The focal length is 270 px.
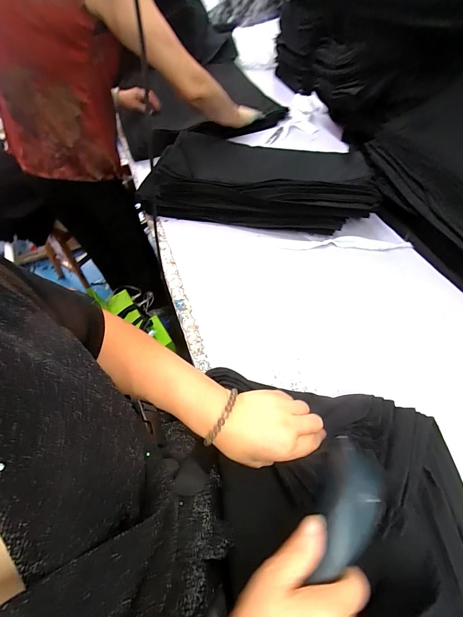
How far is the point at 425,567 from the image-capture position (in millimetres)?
292

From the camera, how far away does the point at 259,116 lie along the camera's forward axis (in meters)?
0.931

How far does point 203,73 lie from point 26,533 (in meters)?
0.901

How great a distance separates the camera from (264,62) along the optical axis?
1.288m

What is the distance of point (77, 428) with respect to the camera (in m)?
0.152

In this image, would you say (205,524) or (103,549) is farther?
(205,524)

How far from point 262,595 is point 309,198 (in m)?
0.629

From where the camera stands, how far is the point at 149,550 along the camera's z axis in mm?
163

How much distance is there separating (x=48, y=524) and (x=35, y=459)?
0.100 feet

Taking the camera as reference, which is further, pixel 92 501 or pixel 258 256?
pixel 258 256

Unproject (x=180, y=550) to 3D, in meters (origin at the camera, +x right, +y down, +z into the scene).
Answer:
(-0.045, 0.211, 0.241)

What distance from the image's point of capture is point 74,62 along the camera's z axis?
0.607 metres

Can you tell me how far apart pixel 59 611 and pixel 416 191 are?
0.748 metres

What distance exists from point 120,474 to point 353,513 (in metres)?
0.214

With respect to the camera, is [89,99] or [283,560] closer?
[283,560]

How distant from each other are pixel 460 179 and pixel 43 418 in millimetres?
710

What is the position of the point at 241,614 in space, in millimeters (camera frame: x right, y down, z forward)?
(7, 225, 202)

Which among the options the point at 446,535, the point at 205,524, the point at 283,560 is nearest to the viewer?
the point at 283,560

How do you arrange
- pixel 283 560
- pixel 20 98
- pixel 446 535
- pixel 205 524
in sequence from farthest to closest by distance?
pixel 20 98 → pixel 446 535 → pixel 205 524 → pixel 283 560

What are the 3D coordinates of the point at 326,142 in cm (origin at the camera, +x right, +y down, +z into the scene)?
(31.3, -54.6, 90.5)

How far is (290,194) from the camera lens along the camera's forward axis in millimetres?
623

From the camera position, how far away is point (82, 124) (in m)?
0.678

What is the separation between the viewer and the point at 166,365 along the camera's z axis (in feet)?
1.091
